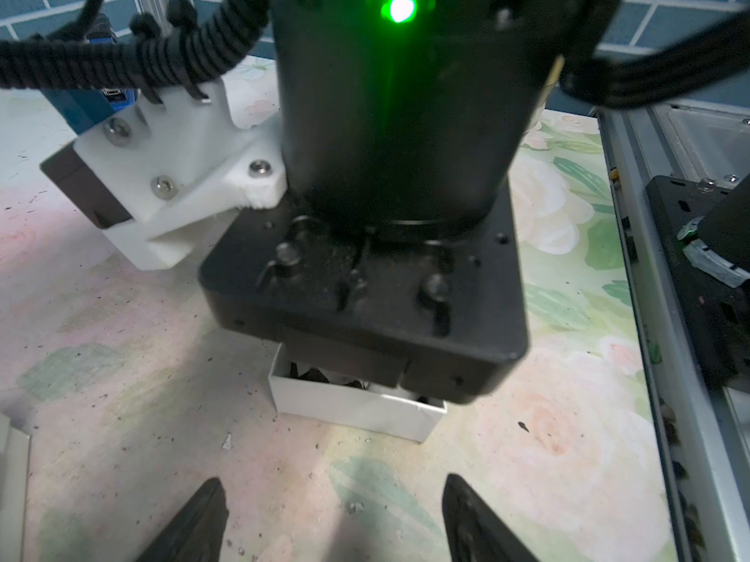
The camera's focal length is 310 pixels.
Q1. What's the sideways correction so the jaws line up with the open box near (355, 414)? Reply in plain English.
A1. The off-center distance of the open box near (355, 414) from the gripper centerline is 0.9 centimeters right.

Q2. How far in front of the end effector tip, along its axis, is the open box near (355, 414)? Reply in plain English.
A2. The along-axis distance from the fingertips to the open box near (355, 414) works out to 3.6 centimeters.

